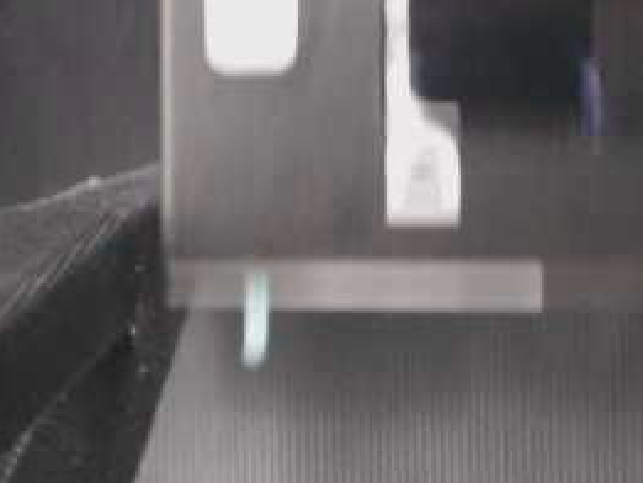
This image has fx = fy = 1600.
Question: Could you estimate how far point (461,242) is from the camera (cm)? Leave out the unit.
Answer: 13.5

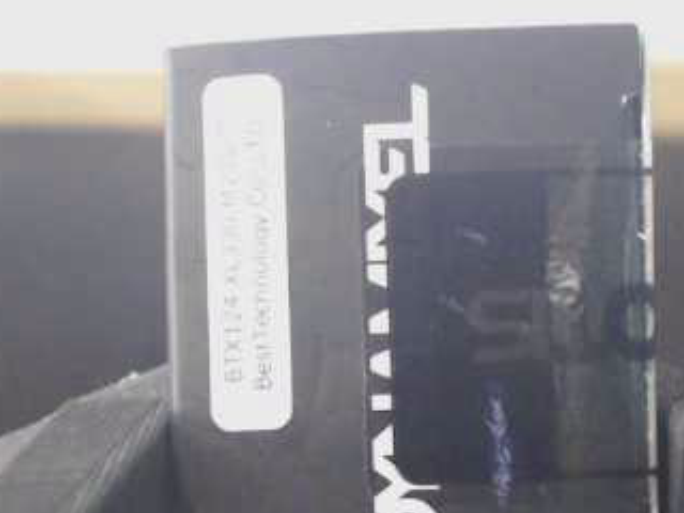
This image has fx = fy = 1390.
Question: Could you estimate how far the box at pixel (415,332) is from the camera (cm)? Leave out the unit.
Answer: 13.2

